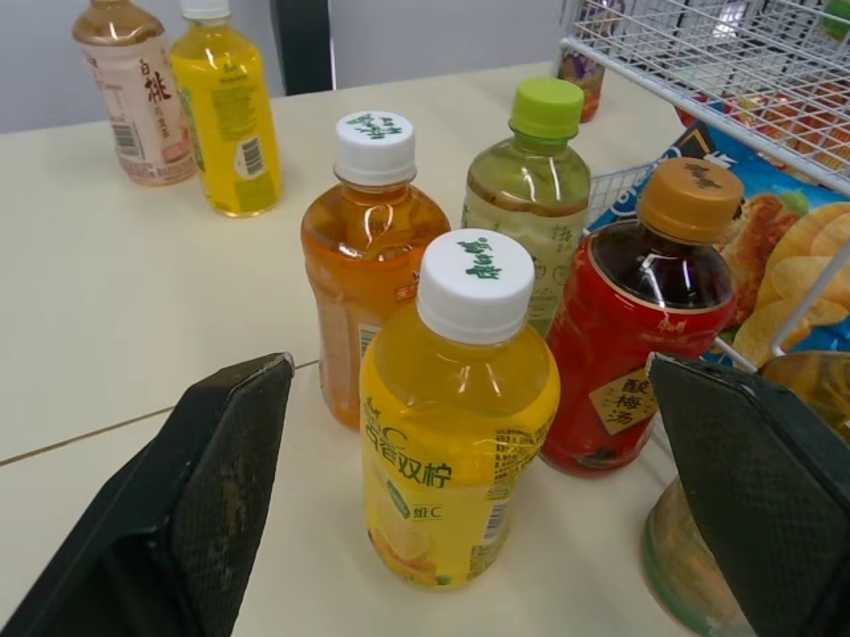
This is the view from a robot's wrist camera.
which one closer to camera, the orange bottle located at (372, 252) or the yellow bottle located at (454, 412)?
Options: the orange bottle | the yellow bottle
the yellow bottle

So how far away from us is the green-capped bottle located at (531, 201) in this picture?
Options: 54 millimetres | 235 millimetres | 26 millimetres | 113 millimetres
235 millimetres

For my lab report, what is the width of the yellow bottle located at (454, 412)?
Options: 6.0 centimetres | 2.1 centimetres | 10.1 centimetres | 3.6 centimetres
6.0 centimetres

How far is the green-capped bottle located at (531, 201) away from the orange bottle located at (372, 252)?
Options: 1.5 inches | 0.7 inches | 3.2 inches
3.2 inches

